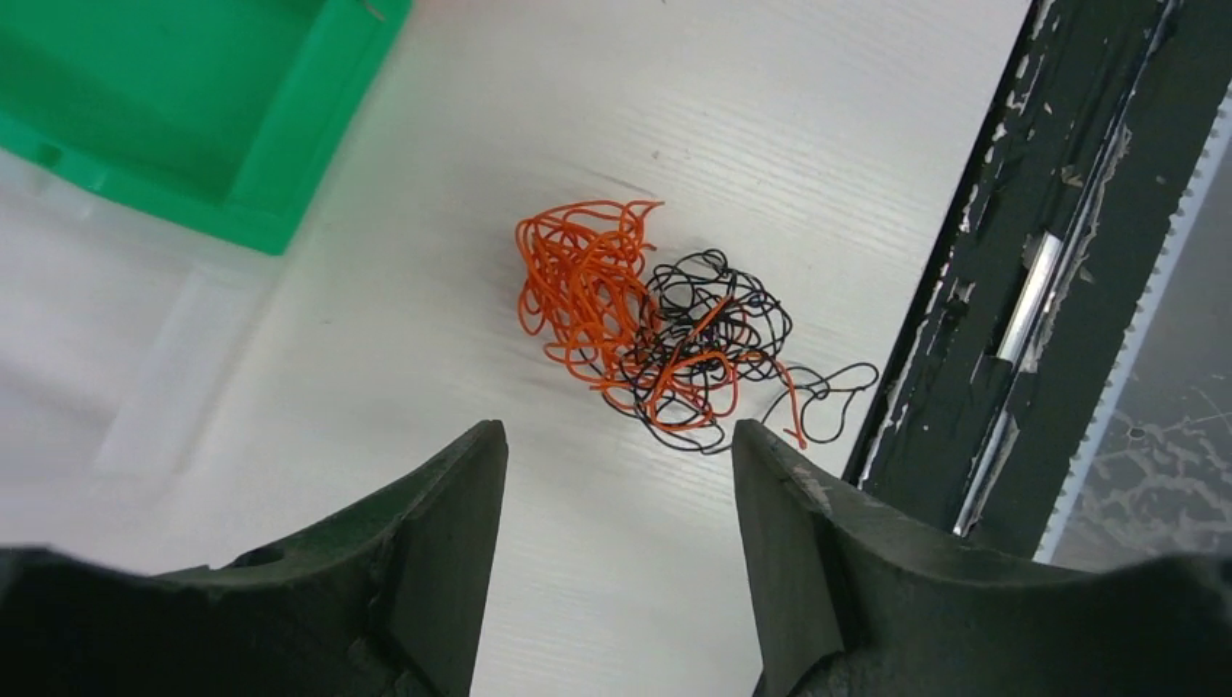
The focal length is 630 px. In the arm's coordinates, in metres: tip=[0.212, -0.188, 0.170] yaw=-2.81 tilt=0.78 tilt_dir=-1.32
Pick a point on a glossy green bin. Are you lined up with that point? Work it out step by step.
Glossy green bin: at (182, 100)
Where the gripper would land if it went straight down: (594, 357)
Error right in the image ≈ -0.178 m
Error up in the image ≈ 0.114 m
Image right, in the arm's axes = (cos(yaw), sin(yaw)) = (cos(-2.81), sin(-2.81)) = (-0.946, -0.326)
Image up, in the arm's axes = (-sin(yaw), cos(yaw)) = (0.326, -0.946)
Move = error right × image right + error up × image up = -0.178 × (-0.946, -0.326) + 0.114 × (0.326, -0.946) = (0.206, -0.050) m
New position = tip + move = (0.212, -0.188) + (0.206, -0.050) = (0.418, -0.238) m
Length of the move = √(0.206² + (-0.050)²) = 0.212 m
Lined up (within 0.02 m)? 0.212 ≥ 0.02, so no
